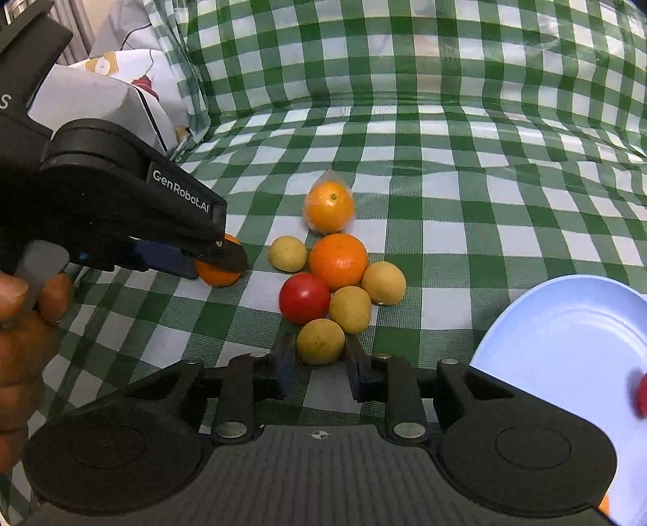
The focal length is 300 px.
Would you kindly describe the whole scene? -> Round orange, red and yellowish-tan items are gathered on a green and white checked surface, with one of the orange ones appearing to be wrapped in clear plastic. A black gripper fills the bottom of the view, while a hand and a second black device reach in from the left. A pale blue plate holding something red sits at the right edge, and some white items lie in the upper-left background.
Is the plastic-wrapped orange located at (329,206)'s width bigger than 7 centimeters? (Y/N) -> N.
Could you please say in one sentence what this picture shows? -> A black gripper is positioned near a cluster of small round fruit-like items on a green and white checked covering, with a light-coloured plate at the right and another gripper at the left.
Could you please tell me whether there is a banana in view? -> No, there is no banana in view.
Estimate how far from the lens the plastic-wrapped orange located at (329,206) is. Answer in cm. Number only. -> 21.0
